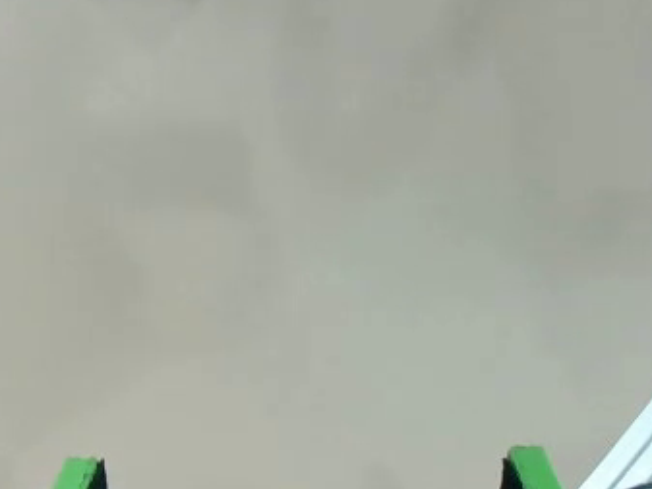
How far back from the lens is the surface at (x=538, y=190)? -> It's 33.1 cm away.
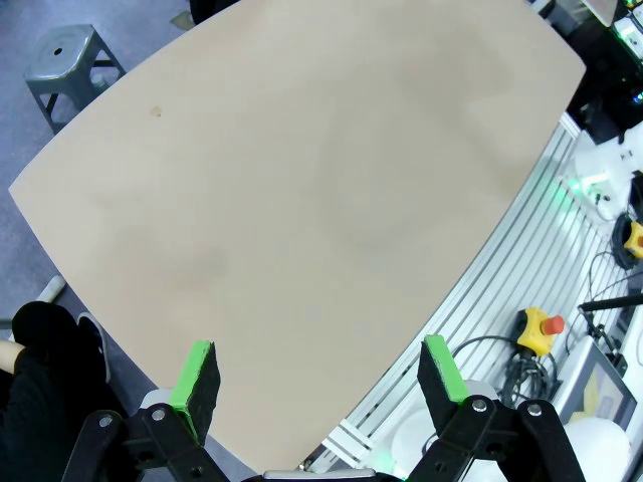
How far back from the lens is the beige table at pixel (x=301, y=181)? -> It's 49.9 cm away.
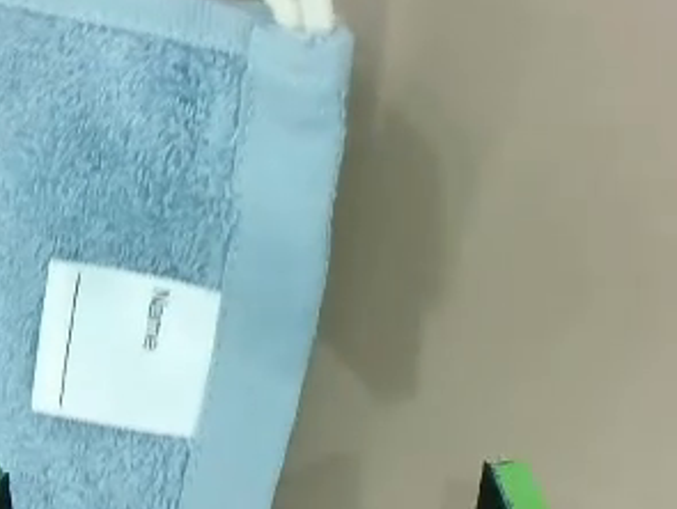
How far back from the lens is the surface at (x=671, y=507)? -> It's 18.3 cm away.
